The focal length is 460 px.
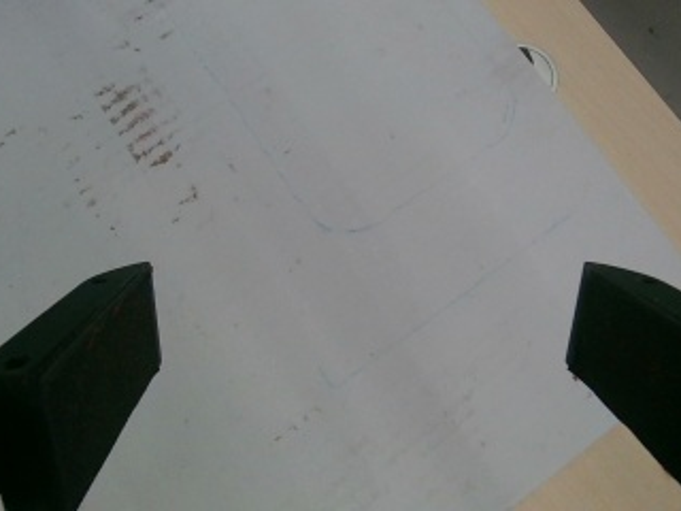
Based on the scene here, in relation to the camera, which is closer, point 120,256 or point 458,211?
point 120,256

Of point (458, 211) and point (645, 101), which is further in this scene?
point (645, 101)

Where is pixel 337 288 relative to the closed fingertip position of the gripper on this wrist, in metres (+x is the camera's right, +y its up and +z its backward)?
(-0.006, -0.015, -0.193)

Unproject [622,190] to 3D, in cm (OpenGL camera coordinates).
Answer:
(20.1, 4.6, -33.8)

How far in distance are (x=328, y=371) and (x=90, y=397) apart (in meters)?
0.23

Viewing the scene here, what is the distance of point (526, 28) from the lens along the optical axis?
1.225 ft

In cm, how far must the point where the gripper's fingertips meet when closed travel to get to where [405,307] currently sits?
20.1

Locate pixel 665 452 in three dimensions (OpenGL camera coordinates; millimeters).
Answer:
(53, -32, -77)

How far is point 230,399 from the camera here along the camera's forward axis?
0.939 feet

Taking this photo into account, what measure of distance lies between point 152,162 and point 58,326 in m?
0.27

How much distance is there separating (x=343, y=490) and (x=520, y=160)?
9.91 inches

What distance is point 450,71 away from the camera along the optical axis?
1.124 ft

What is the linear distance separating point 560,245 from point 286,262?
18.9 cm

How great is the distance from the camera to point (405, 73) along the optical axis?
13.34 inches

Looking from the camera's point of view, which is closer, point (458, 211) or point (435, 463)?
point (435, 463)

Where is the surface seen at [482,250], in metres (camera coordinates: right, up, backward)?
(0.096, 0.004, -0.320)

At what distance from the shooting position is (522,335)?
31.2 centimetres

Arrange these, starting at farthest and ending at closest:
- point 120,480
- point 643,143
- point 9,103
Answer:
1. point 643,143
2. point 9,103
3. point 120,480

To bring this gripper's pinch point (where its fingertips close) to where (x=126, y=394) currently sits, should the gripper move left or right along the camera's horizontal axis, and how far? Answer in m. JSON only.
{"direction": "left", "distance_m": 0.041}

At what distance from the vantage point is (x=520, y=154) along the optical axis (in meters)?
0.34

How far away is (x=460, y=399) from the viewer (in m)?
0.30

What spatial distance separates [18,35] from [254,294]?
0.25m

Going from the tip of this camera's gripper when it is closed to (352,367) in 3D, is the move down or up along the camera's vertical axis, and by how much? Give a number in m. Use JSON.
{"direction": "down", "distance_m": 0.065}

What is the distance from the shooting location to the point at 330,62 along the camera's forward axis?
13.17 inches

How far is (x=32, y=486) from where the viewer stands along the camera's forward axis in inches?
2.37

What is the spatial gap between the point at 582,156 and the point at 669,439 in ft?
1.01

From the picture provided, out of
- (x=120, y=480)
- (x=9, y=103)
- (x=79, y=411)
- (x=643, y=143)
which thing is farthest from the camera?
(x=643, y=143)
